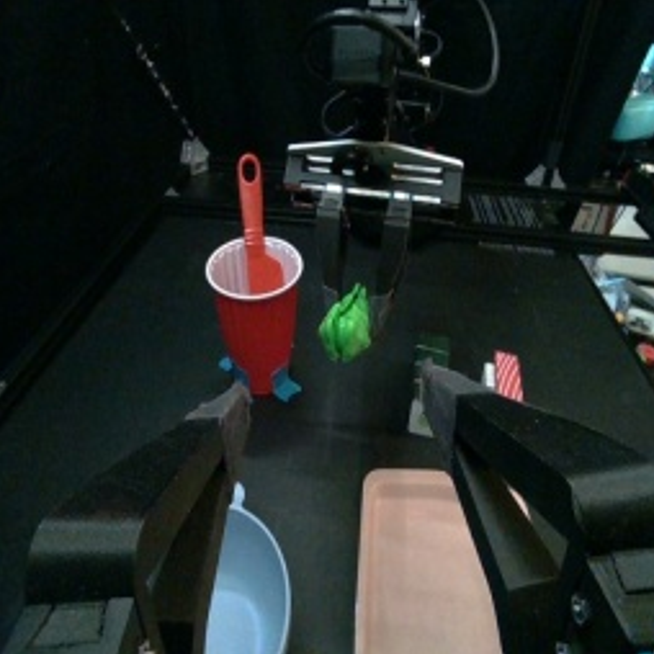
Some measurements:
Input: Which is nearest the camera out of pixel (619, 493) and pixel (60, 284)?
Output: That's pixel (619, 493).
Input: Compare pixel (614, 557) with pixel (575, 240): which one is closer to the camera?
Output: Should be pixel (614, 557).
Input: What is the distance between the camera and pixel (420, 521)? A rough figure will do.
Output: Roughly 16 inches from the viewpoint.
Input: Please tell me the depth of pixel (186, 261) as seen from the camera. A rough figure will do.
Output: Around 28 inches.
Input: What's the 3D distance pixel (186, 261) to pixel (60, 284)? A rough figure will do.
Output: Close to 8 inches.
Input: What's the length of the vector from pixel (276, 408) to pixel (619, 493)? A rough figure will do.
Output: It's about 17 inches.
Input: Between pixel (420, 521) and pixel (575, 240), how far is it? A rough figure will do.
Output: Somewhere around 23 inches.
